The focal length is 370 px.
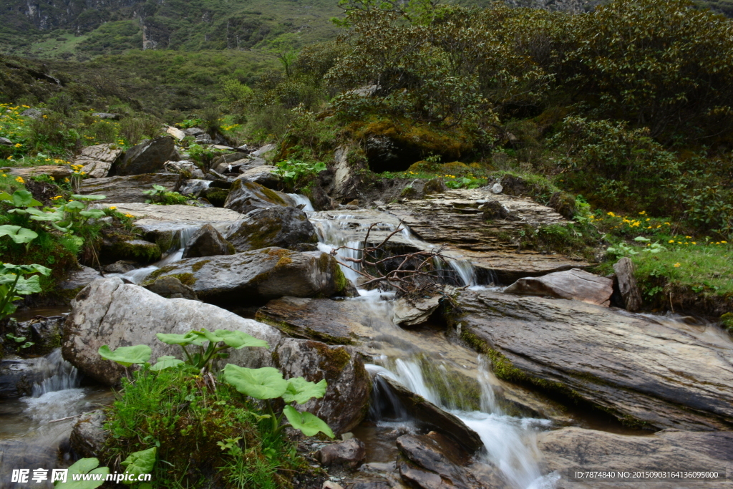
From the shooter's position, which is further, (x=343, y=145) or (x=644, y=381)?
(x=343, y=145)

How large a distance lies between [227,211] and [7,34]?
189 feet

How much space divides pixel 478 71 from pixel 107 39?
54.7 m

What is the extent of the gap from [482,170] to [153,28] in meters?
57.4

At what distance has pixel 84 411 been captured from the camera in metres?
2.65

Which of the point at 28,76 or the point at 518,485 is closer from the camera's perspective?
the point at 518,485

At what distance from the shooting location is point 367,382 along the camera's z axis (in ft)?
10.1

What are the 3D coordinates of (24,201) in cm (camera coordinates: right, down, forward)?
(-333, -42, 363)

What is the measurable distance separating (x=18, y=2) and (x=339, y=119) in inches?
2710

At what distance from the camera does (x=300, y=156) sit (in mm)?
11633

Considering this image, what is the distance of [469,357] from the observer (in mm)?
3998

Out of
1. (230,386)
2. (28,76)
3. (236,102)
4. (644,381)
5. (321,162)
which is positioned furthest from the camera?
(236,102)

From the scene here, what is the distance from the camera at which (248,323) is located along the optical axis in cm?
305

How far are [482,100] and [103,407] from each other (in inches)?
527

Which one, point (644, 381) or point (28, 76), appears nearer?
point (644, 381)

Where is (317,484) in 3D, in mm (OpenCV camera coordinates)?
(-288, 1407, 2188)

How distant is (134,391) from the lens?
2.07 meters

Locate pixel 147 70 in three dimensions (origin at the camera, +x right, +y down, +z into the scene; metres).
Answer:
(-20.09, -15.93, 34.16)

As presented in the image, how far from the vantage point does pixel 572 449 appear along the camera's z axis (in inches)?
113

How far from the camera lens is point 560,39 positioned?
1368 cm

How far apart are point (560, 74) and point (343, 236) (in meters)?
12.5

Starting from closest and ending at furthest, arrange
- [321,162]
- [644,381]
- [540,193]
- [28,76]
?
1. [644,381]
2. [540,193]
3. [321,162]
4. [28,76]

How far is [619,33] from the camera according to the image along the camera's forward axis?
11.7 metres
